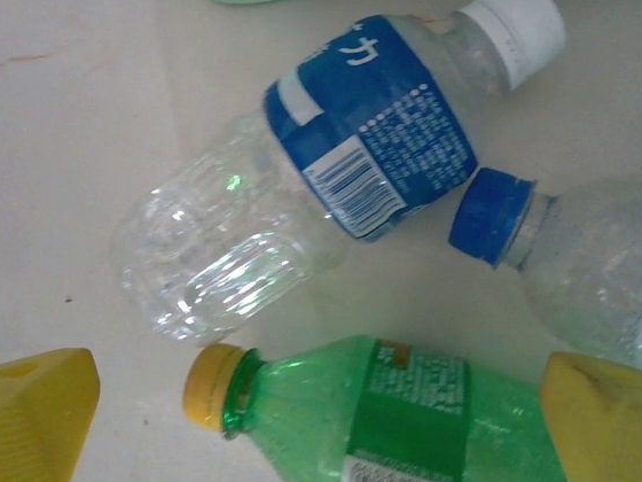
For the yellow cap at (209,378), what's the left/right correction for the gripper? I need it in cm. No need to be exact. left by 4
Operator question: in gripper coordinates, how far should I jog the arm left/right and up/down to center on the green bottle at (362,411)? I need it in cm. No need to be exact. right by 1; down by 3
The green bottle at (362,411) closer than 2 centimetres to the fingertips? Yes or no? No.
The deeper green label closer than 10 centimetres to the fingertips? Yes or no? Yes.
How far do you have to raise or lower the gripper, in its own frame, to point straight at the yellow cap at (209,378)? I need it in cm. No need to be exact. down by 5
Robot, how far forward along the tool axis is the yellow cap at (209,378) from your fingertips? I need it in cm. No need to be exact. 4
